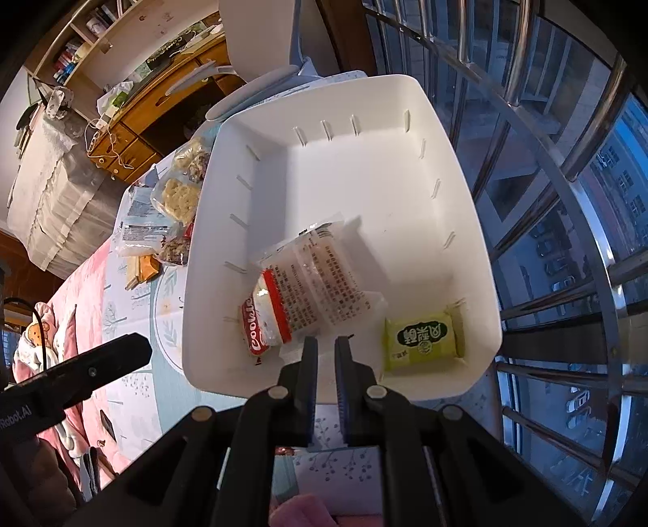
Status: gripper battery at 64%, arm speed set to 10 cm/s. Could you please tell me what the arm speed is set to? 10 cm/s
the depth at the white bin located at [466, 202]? The white bin located at [466, 202] is at a depth of 15.7 cm.
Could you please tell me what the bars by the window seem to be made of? They seem to be made of shiny metal.
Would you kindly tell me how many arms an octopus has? Eight arms
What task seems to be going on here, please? Picking up or placing packaged items
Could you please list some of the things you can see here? I can see a bin, some packets, a desk, shelves, a chair and a window with metal bars.
